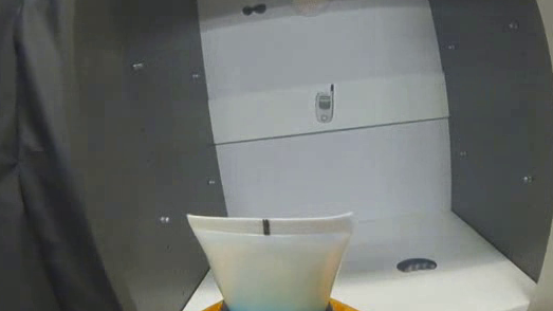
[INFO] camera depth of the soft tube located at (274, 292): 4 in.
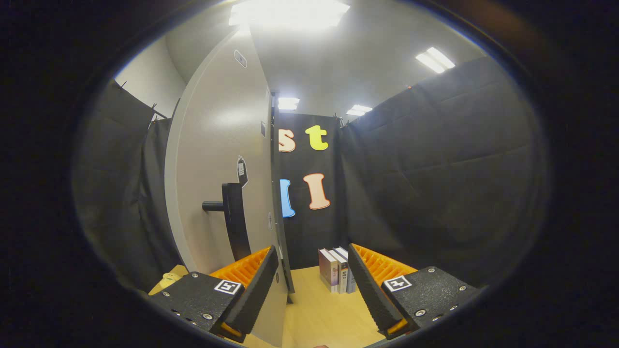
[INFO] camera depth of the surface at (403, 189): 33 in.
